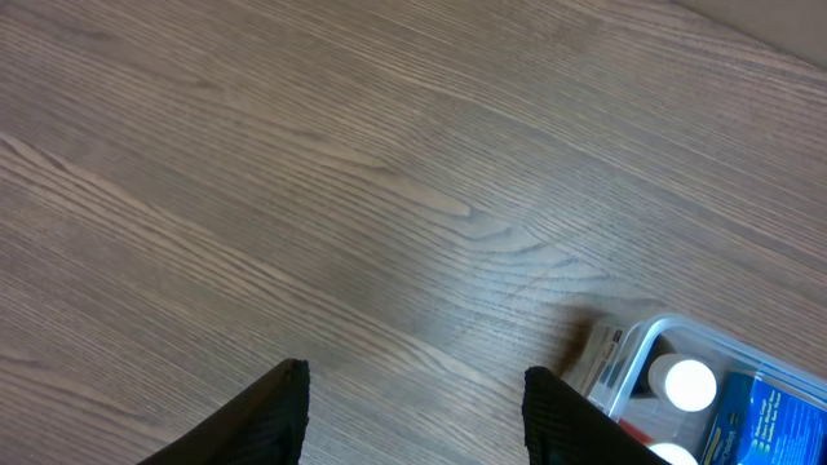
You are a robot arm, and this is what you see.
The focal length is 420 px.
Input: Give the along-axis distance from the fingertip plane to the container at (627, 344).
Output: About 14.3 centimetres.
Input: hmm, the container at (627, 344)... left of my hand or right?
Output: I'd say right.
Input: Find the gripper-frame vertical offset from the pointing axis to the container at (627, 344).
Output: It's 11.3 centimetres down.
